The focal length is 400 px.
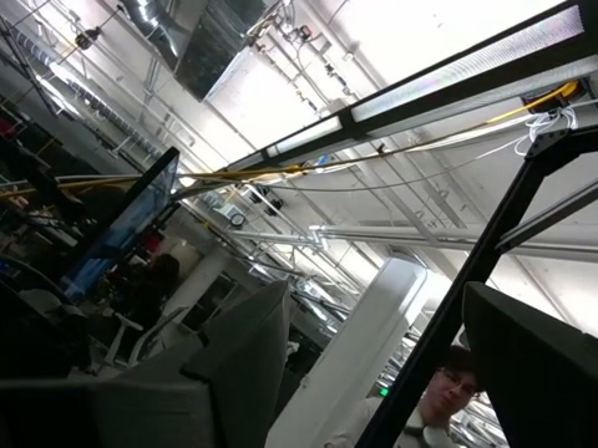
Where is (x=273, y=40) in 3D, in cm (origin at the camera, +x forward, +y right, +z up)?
(276.2, -16.6, 124.3)

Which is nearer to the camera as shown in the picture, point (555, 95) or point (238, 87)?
point (555, 95)

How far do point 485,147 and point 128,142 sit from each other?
4.262 m

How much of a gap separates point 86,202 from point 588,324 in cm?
357.3

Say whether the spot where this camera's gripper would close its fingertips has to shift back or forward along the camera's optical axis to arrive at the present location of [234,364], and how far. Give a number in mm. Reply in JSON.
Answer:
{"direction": "back", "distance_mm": 40}

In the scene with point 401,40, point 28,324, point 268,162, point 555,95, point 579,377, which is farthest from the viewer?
point 268,162

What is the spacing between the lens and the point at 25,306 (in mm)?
345

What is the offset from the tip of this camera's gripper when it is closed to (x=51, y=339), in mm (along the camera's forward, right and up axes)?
(253, -229, -78)

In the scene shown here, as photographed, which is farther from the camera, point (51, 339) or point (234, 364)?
point (51, 339)

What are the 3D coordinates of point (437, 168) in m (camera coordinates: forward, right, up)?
(2.881, 1.023, 0.408)

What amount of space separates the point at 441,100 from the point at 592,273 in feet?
7.037

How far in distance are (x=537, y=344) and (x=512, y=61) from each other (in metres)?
1.292

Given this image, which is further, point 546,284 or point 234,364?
point 546,284

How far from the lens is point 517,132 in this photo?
211.2cm

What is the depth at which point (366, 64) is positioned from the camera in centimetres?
252.9

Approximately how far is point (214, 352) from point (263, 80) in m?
3.337

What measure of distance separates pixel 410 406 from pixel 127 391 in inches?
21.92

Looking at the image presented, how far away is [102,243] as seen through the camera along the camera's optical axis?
2.585 ft

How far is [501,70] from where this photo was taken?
115.4cm

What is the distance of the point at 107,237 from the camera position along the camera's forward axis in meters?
0.784

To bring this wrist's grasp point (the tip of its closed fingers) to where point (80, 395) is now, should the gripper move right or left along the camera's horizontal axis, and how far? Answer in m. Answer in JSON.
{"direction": "left", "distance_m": 0.041}

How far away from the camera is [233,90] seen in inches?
142.89

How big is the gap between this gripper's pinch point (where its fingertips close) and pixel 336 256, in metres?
5.002

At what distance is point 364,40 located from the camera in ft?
7.874

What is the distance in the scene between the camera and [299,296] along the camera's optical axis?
5.320 metres

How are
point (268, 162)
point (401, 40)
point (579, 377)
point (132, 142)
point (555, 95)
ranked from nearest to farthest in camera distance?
1. point (579, 377)
2. point (555, 95)
3. point (401, 40)
4. point (268, 162)
5. point (132, 142)

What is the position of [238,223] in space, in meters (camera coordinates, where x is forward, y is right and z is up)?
(5.255, -0.753, 0.007)
